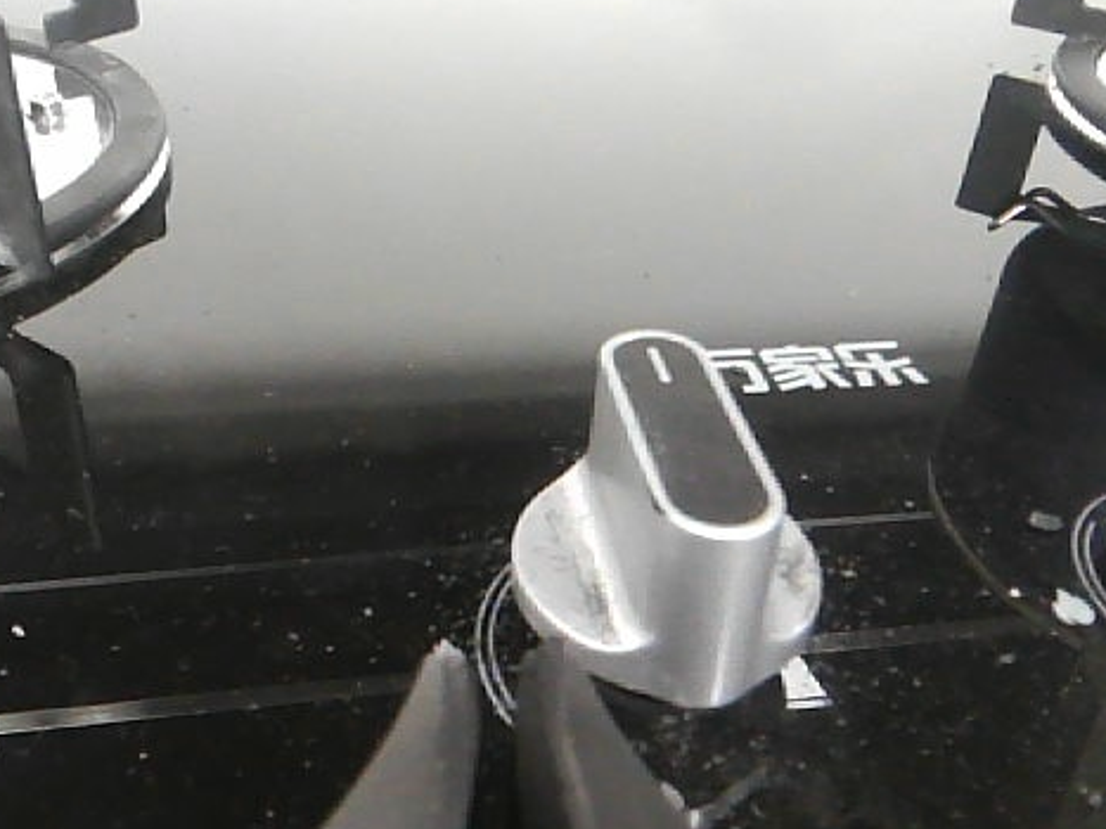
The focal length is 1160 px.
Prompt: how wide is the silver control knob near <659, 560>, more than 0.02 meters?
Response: Yep.

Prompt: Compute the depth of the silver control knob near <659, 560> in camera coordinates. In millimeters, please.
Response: The camera is 138 millimeters from the silver control knob near <659, 560>.

